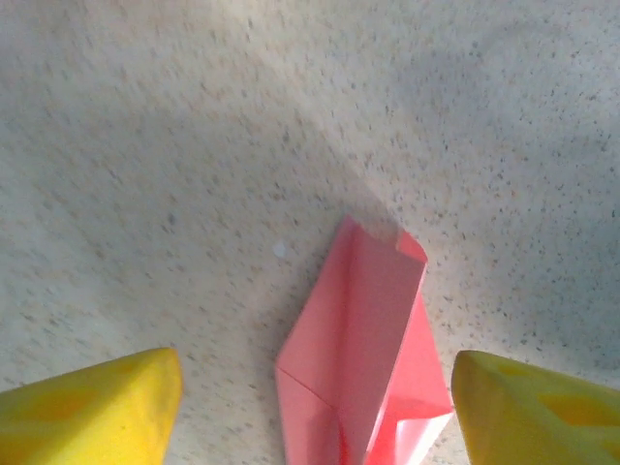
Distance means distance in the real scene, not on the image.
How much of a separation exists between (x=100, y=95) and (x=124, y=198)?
0.213 ft

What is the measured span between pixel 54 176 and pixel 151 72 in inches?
3.30

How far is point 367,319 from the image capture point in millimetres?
192

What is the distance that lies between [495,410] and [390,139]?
207mm

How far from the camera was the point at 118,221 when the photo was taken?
208mm

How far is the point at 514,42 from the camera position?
0.296 meters

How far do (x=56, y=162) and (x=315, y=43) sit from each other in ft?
0.583

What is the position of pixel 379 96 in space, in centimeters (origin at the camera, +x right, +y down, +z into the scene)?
(4.8, -9.4, 25.9)

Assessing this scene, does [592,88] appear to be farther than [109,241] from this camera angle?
Yes

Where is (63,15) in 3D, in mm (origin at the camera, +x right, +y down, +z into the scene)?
(-148, -131, 225)

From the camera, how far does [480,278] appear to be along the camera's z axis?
0.811 feet

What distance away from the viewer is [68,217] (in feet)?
0.665

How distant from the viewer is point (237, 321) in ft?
0.689

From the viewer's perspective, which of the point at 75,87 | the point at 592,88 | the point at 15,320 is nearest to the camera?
the point at 15,320

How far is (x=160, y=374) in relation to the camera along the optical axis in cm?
8.3

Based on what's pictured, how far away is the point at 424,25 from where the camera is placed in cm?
28.1

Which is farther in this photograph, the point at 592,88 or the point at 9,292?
the point at 592,88

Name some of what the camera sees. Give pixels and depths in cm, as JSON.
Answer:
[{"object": "paper plane", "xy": [360, 339], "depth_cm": 19.3}]
